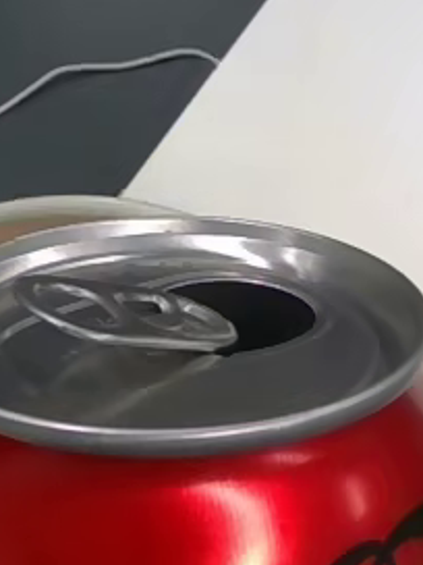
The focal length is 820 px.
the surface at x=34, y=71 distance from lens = 1.313 metres
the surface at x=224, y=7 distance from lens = 1.376 metres
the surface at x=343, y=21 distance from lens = 0.541 metres
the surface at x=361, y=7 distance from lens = 0.545 metres
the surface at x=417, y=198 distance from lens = 0.520 metres
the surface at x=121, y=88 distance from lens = 1.331 metres
